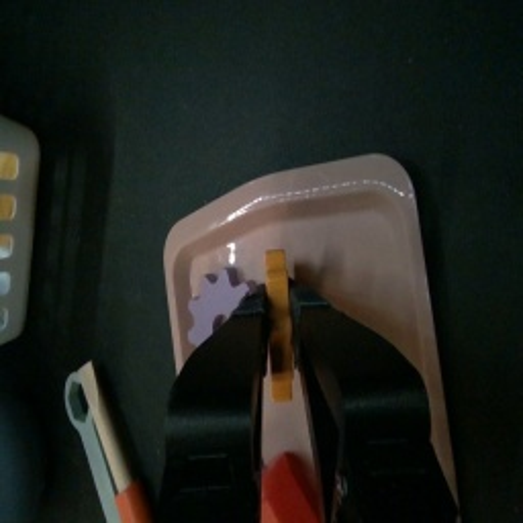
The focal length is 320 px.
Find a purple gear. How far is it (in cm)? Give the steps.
Pixel: (213, 305)
Endpoints: (192, 322), (237, 273)
Apparent span = √((237 - 192)² + (322 - 273)²) = 67 px
Real span ≈ 4.1 cm
Depth = focal length × real span / apparent span = 320 × 4.1 / 67 = 19.6 cm
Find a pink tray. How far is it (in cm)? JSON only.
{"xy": [327, 223], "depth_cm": 16.2}
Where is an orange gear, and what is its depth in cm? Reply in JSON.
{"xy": [272, 325], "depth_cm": 12.7}
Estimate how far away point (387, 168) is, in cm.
14.2
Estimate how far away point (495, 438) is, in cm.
13.0
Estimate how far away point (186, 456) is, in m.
0.07
